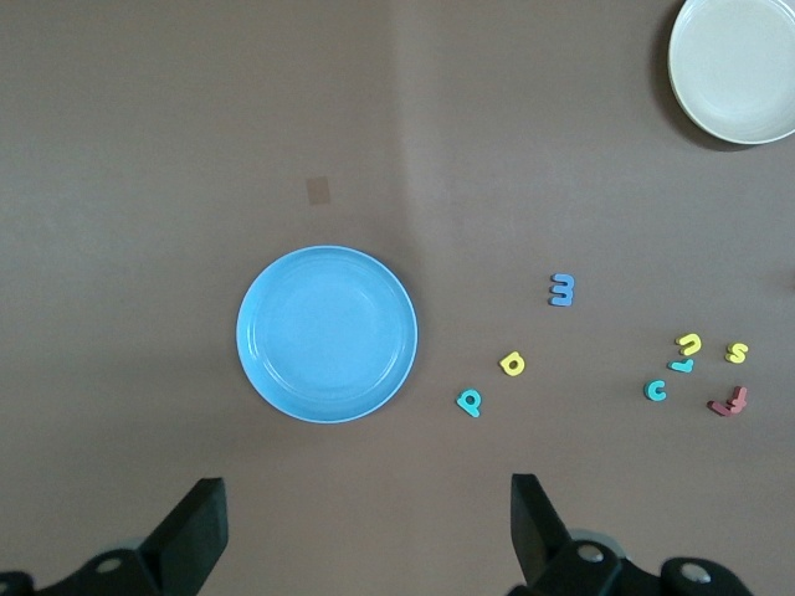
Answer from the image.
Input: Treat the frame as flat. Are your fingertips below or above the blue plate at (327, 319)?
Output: In the frame, the fingertips are below the blue plate at (327, 319).
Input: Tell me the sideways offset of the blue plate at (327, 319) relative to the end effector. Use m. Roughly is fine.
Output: Something like 0.07 m left.
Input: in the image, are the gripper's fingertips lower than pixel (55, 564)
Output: No.
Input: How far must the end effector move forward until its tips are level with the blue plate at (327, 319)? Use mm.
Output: 386 mm or so.
